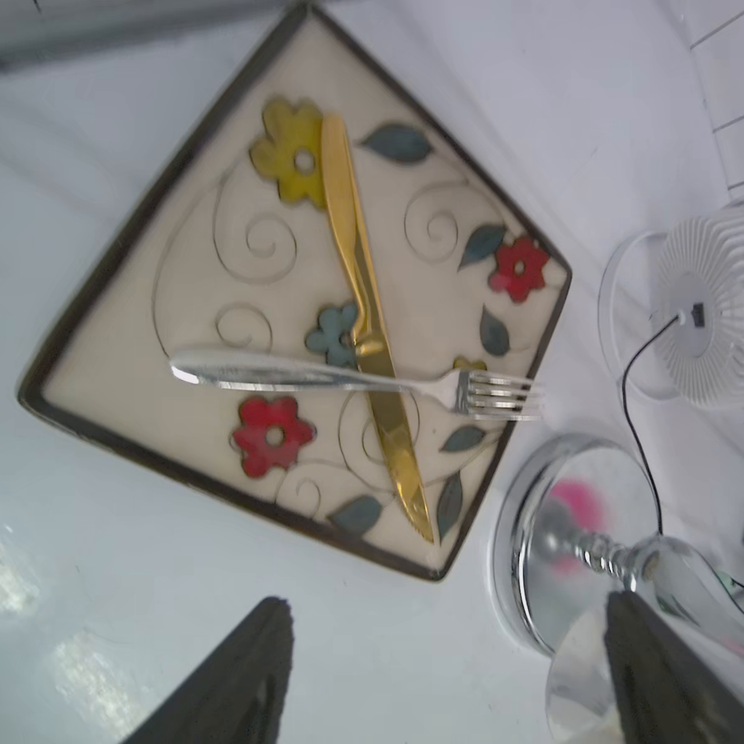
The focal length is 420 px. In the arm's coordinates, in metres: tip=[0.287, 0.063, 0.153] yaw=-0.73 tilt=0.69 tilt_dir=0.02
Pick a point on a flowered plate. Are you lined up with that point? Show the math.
Flowered plate: at (204, 290)
Spot straight below the gripper: (281, 471)
Gap right in the image ~ -0.034 m
Gap up in the image ~ 0.083 m
Image right, in the arm's axes = (cos(yaw), sin(yaw)) = (cos(-0.73), sin(-0.73)) = (0.745, -0.667)
Image up, in the arm's axes = (-sin(yaw), cos(yaw)) = (0.667, 0.745)
Move = gap right * image right + gap up * image up = -0.034 * (0.745, -0.667) + 0.083 * (0.667, 0.745) = (0.030, 0.085) m
Goal = tip + move = (0.287, 0.063) + (0.030, 0.085) = (0.317, 0.148) m
Distance to move = sqrt(0.030**2 + 0.085**2) = 0.090 m
Lined up (within 0.02 m)? 0.090 >= 0.02, so no
